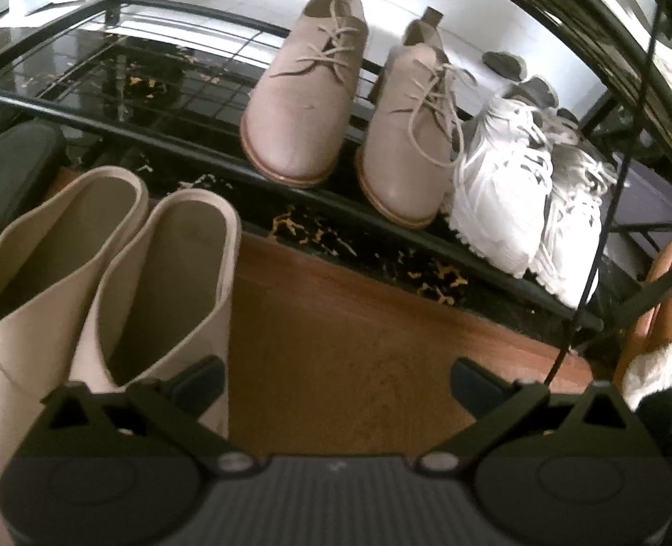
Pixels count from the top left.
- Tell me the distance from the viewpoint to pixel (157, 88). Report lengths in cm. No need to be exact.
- Approximately 31 cm.
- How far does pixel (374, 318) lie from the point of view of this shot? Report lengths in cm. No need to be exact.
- About 26 cm from the camera.
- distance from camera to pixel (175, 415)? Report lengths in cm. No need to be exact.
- Looks like 7 cm.
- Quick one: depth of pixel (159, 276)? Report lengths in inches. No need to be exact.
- Looks like 8 in.
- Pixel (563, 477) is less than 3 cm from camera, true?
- No.
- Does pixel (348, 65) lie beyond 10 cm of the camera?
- Yes.
